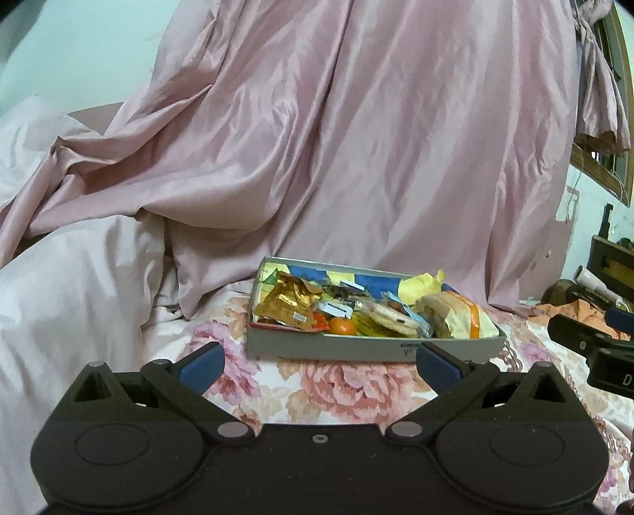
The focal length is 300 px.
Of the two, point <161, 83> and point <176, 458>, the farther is point <161, 83>.
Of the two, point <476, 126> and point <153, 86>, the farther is point <476, 126>.
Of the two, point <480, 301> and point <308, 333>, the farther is point <480, 301>.
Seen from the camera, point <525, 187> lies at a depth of 0.636 m.
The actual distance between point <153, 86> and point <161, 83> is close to 0.030 m.
